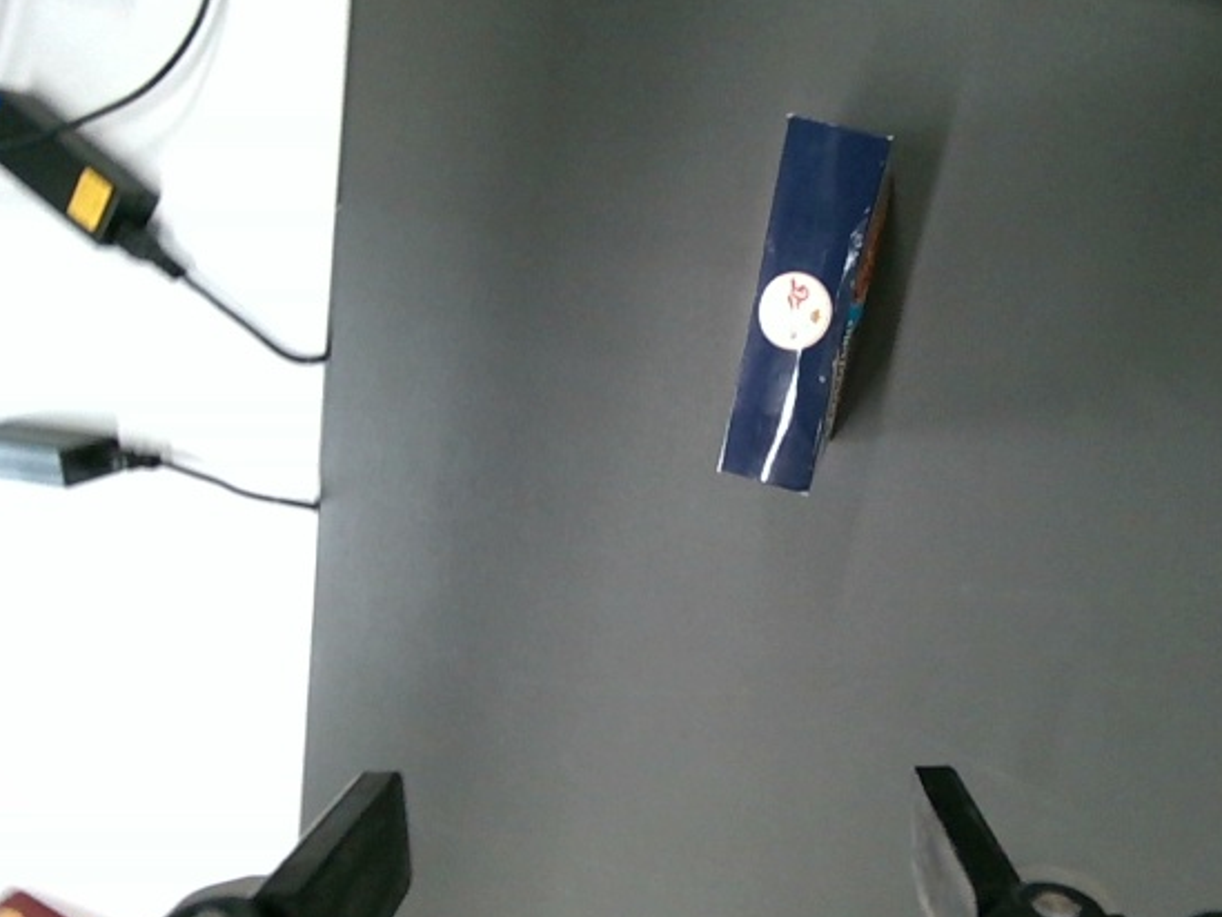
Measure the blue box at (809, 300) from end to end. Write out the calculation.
Real size ≈ 14.5 cm
Edge pixels: (772, 484), (844, 128)
Size in pixels = sqrt((844 - 772)^2 + (484 - 128)^2) = 363 px
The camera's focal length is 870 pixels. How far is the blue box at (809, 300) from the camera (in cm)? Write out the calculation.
Depth = focal length * real size / size in pixels = 870 * 14.5 / 363 = 34.8 cm
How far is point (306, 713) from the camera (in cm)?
60.8
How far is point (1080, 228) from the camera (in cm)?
42.6
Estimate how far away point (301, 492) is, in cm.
56.0
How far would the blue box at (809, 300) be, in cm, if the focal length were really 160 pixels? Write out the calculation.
Depth = focal length * real size / size in pixels = 160 * 14.5 / 363 = 6.4 cm
